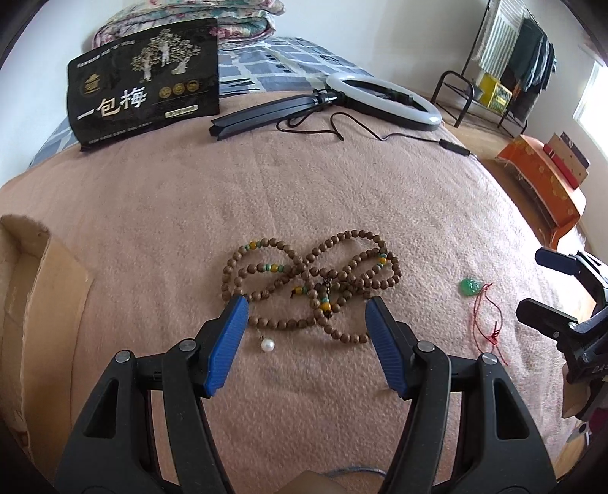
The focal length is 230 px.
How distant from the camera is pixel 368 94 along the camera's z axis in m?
0.329

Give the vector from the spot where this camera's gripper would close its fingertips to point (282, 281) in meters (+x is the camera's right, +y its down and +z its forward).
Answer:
(-0.015, -0.006, 0.031)

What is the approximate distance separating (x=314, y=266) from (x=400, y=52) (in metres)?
1.909

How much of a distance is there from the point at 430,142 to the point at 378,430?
40.4 cm

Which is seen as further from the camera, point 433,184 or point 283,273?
point 433,184

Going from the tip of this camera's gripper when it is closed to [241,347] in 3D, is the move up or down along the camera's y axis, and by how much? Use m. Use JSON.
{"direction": "down", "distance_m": 0.034}

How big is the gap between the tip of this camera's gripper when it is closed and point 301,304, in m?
0.027

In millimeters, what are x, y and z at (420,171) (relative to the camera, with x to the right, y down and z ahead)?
(152, -90, 272)

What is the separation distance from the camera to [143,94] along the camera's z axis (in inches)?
8.33

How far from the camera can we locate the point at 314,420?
11.2 cm

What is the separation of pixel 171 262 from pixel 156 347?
0.214 feet

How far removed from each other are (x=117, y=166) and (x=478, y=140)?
2.006 meters

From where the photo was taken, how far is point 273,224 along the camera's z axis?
191 millimetres

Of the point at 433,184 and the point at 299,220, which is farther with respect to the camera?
the point at 433,184

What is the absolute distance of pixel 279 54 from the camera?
2.026 feet

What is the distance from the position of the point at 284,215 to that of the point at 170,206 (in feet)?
0.347

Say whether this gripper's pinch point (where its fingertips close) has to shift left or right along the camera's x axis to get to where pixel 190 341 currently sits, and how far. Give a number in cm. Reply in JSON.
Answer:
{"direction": "left", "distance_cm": 4.2}

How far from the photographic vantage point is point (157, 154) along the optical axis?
0.745 ft

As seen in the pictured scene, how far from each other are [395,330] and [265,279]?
102 mm

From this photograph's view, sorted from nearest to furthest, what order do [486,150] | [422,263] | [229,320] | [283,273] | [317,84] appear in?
1. [229,320]
2. [283,273]
3. [422,263]
4. [317,84]
5. [486,150]

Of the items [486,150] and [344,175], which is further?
[486,150]

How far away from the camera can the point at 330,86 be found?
0.371m

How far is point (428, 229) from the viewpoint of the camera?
212 mm

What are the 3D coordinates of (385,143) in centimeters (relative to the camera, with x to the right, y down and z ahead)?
(11.5, -13.6, 29.8)

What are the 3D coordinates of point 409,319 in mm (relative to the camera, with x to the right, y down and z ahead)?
(79, 60, 157)

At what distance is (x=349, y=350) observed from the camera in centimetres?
14.1

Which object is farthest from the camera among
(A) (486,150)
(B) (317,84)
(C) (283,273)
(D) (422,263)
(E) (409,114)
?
(A) (486,150)
